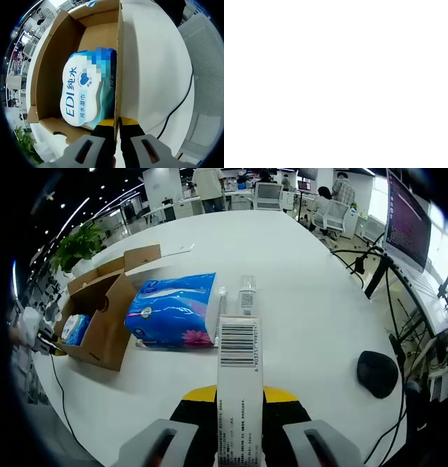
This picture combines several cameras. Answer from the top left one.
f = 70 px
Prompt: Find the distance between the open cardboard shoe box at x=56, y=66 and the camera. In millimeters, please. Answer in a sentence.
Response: The depth at the open cardboard shoe box at x=56, y=66 is 122 millimeters.

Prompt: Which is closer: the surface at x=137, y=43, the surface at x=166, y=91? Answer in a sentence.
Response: Of the surface at x=137, y=43 and the surface at x=166, y=91, the lower depth value goes to the surface at x=166, y=91.

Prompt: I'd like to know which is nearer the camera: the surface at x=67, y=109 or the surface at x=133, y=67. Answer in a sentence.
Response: In the depth comparison of the surface at x=67, y=109 and the surface at x=133, y=67, the closer one is the surface at x=67, y=109.

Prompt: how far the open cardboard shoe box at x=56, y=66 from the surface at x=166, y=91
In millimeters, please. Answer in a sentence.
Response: The direct distance between the open cardboard shoe box at x=56, y=66 and the surface at x=166, y=91 works out to 245 millimeters.

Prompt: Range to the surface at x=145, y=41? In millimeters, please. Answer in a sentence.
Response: The depth of the surface at x=145, y=41 is 145 millimeters.

